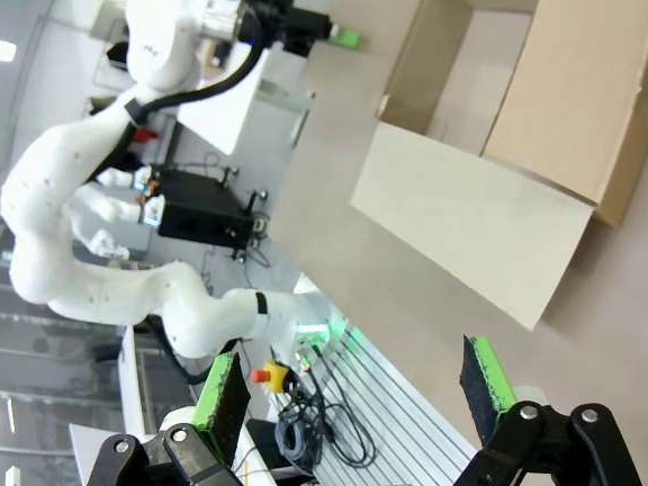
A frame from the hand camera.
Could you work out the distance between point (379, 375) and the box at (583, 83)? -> About 0.68 m, straight-line.
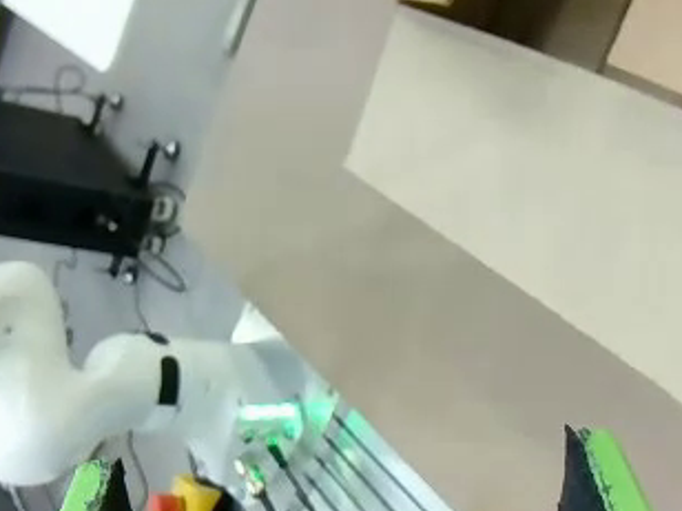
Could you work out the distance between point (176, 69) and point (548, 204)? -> About 2.71 m, straight-line.
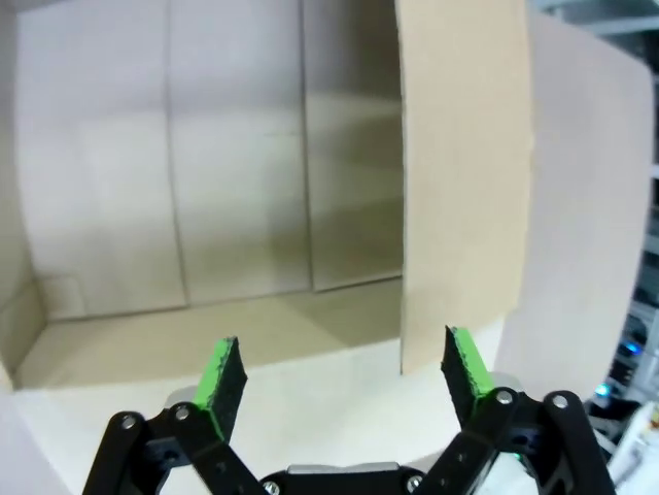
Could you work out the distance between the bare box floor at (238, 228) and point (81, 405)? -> About 0.16 m, straight-line.
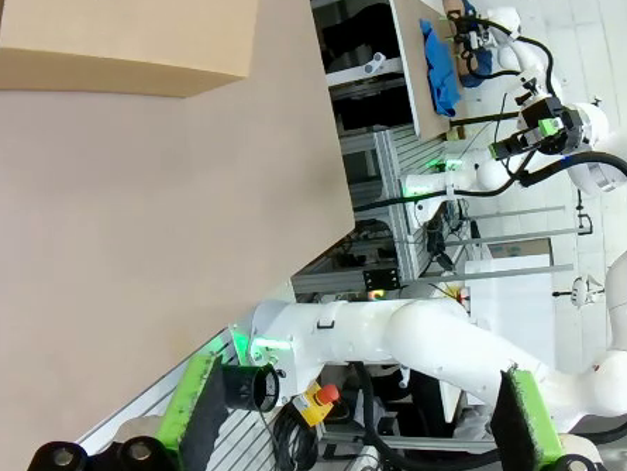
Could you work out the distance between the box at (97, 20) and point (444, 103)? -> About 1.70 m, straight-line.
